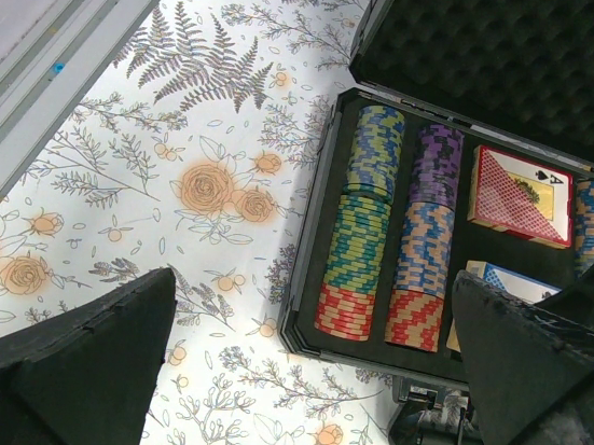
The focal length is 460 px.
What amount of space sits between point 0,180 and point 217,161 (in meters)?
0.161

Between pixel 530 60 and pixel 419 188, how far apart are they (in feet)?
0.419

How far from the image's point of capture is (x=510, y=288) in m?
0.321

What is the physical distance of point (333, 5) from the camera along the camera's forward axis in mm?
446

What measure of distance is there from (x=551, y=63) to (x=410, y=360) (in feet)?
0.803

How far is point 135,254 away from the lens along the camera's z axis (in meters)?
0.349

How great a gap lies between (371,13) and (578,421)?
0.315 metres

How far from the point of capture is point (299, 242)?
36.0cm

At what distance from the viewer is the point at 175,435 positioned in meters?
0.325

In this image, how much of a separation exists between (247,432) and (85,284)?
157mm

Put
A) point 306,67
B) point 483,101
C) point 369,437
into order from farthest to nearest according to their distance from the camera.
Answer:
point 306,67 → point 483,101 → point 369,437

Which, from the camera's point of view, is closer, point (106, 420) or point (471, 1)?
point (106, 420)

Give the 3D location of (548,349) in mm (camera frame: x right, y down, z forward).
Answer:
(46, 24, 83)

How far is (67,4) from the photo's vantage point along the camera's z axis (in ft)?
1.384

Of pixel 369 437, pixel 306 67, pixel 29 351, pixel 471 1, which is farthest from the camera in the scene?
pixel 306 67

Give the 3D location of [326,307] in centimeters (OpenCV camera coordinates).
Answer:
(2.0, 5.7, 31.0)

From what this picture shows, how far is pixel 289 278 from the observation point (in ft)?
1.207

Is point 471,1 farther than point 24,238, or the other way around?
point 24,238

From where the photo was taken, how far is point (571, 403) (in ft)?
0.247

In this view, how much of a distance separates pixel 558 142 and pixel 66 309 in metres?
0.415

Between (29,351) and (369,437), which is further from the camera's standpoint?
(369,437)

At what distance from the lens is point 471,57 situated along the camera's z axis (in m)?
0.344

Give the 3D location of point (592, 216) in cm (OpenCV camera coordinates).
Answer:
(24.7, -0.5, 37.4)
